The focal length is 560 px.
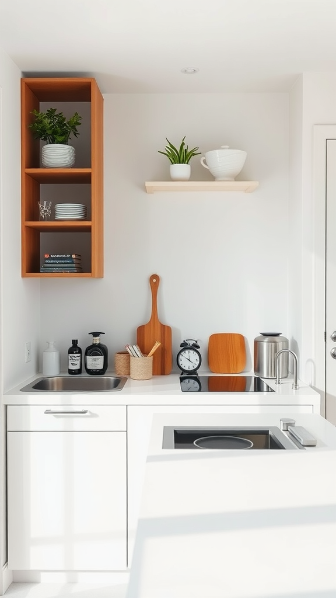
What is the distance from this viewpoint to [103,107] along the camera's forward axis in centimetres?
328

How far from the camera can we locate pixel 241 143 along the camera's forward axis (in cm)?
329

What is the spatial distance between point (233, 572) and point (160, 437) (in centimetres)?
90

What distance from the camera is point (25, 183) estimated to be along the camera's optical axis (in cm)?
296

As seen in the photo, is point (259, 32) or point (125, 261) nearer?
point (259, 32)

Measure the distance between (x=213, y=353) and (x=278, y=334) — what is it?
1.30 ft

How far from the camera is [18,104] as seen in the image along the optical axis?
9.59ft

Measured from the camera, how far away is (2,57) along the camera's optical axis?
2654 millimetres

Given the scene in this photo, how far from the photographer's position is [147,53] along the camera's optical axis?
2691 millimetres

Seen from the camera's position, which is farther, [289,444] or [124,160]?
[124,160]

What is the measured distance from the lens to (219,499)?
1.34m

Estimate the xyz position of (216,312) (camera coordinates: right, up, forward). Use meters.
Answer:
(0.29, -0.08, 3.32)

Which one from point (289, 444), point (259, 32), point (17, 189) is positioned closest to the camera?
point (289, 444)

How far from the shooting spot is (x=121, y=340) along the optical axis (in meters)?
3.33

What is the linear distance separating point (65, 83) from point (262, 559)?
2600mm

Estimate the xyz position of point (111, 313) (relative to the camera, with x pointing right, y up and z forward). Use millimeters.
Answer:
(-337, -89, 3326)

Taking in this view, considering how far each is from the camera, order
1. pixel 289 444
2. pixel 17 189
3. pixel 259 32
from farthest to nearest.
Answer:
pixel 17 189 → pixel 259 32 → pixel 289 444

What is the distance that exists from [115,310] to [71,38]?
1.50 meters

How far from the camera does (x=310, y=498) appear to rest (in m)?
1.34

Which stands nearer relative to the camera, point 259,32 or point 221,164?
point 259,32

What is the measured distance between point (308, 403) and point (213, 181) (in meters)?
1.29

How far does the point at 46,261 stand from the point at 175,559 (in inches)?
86.7

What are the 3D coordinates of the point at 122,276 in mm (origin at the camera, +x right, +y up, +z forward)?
(-270, 134, 3320)
